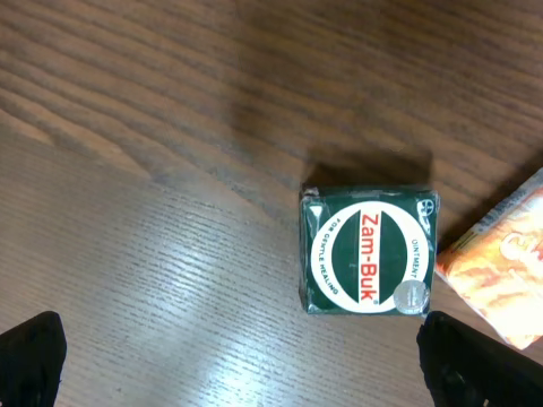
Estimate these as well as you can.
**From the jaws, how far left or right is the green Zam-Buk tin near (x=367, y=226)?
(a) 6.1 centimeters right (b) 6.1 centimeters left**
(a) 6.1 centimeters right

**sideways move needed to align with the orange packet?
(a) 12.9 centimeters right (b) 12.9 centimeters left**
(a) 12.9 centimeters right

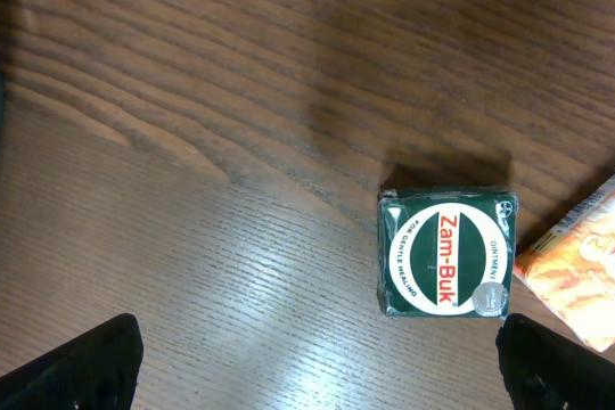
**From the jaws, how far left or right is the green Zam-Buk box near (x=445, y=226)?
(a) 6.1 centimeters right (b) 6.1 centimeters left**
(a) 6.1 centimeters right

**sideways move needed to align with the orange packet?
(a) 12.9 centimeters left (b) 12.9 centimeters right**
(b) 12.9 centimeters right

